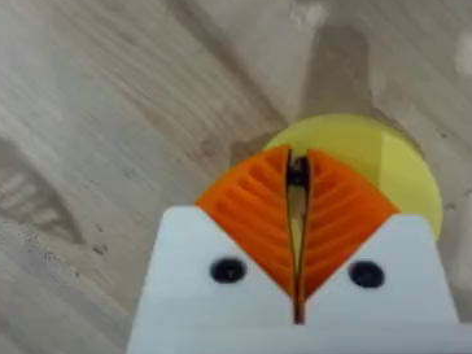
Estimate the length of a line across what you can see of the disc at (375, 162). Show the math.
Physical size ~ 7.1 cm
Opposite edges: (299, 122), (440, 196)
Size in the image = sqrt((440 - 299)**2 + (196 - 122)**2) = 159 px
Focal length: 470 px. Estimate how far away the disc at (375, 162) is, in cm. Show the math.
Distance = focal length * physical size / size in the image = 470 * 7.1 / 159 = 21.0 cm
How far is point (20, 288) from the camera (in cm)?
25.9
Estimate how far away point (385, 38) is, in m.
0.21
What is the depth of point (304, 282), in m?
0.14
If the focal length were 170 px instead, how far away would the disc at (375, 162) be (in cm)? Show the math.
Distance = focal length * physical size / size in the image = 170 * 7.1 / 159 = 7.6 cm
